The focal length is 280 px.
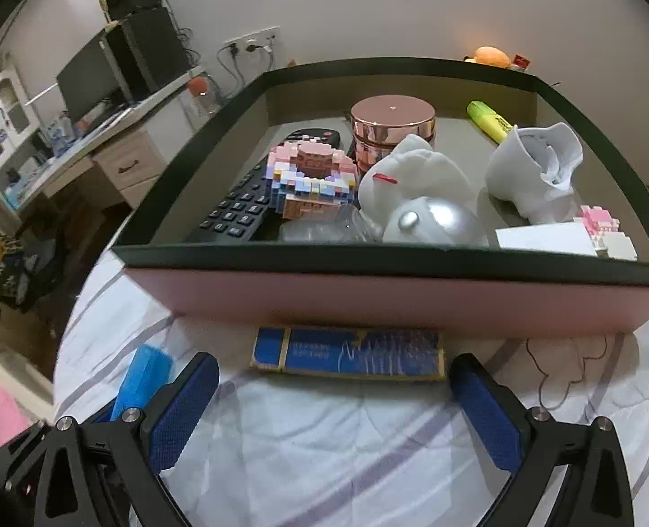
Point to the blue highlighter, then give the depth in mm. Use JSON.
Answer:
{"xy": [142, 381], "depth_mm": 103}

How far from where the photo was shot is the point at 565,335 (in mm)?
88

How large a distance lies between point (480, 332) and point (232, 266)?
97 mm

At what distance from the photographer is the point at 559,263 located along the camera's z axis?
59 mm

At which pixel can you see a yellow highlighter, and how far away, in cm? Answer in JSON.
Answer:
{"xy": [489, 122], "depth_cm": 18.0}

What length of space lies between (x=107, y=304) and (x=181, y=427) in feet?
0.477

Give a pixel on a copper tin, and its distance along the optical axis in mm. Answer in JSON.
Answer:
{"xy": [392, 122], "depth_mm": 118}

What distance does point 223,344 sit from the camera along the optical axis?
4.96 inches

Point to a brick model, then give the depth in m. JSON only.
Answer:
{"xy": [311, 181], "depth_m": 0.135}

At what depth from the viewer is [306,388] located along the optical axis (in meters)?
0.108

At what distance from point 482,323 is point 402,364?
0.113 feet

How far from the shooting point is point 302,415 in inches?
3.95

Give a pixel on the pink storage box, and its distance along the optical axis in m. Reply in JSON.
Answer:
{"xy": [383, 295], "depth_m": 0.085}

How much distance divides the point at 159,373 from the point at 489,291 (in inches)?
5.70

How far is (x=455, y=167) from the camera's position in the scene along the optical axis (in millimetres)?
103

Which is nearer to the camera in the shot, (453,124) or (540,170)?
(540,170)

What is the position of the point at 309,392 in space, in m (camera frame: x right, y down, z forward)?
(-0.006, 0.053, 0.106)

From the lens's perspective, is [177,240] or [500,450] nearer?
[500,450]

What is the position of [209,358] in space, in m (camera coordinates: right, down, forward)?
(-0.047, 0.038, 0.101)

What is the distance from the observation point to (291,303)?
10.0 cm

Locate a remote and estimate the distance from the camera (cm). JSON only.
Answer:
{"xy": [239, 208], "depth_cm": 15.3}

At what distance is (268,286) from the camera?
9.3 cm

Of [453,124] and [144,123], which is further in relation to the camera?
[144,123]
